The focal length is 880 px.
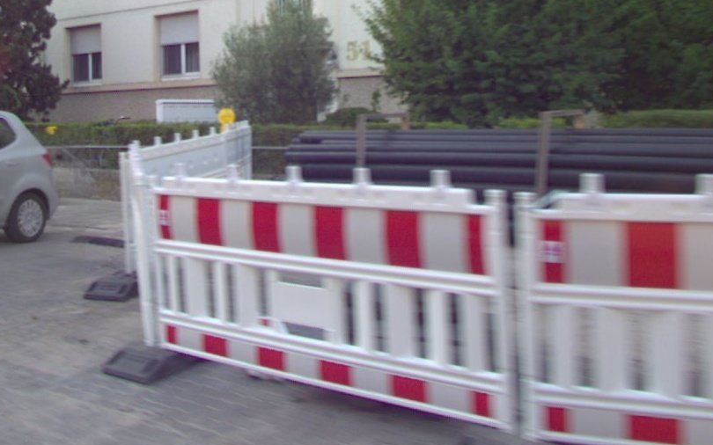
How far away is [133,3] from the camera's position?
22.3 metres

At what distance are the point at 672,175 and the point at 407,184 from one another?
256cm

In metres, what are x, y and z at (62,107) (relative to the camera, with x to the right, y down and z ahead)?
(-8.42, -3.14, 24.25)

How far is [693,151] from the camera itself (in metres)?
7.34

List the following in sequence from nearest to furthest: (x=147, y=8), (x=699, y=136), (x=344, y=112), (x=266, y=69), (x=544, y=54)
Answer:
(x=699, y=136)
(x=544, y=54)
(x=266, y=69)
(x=344, y=112)
(x=147, y=8)

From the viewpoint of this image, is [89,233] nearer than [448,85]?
Yes

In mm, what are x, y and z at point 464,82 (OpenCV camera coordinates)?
(1318, -1702, 11129)

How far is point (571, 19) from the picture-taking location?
35.7ft

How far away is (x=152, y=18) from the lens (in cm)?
2194

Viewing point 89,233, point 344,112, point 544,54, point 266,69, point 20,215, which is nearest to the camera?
point 20,215

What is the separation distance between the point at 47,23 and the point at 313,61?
11.1m

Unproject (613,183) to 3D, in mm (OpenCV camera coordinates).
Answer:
(2132, -344, 7863)

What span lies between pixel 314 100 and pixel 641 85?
4.59 meters

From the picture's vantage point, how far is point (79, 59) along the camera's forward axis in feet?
80.5

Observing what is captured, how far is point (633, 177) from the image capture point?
758 cm

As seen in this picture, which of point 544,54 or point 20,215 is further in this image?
point 544,54

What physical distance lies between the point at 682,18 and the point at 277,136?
17.3 feet

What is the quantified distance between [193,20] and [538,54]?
500 inches

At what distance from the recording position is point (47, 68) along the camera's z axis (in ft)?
80.5

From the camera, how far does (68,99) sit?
24.0m

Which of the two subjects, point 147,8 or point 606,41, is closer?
point 606,41

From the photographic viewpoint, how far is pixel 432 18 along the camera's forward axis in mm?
11327

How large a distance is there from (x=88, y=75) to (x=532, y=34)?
53.6 feet
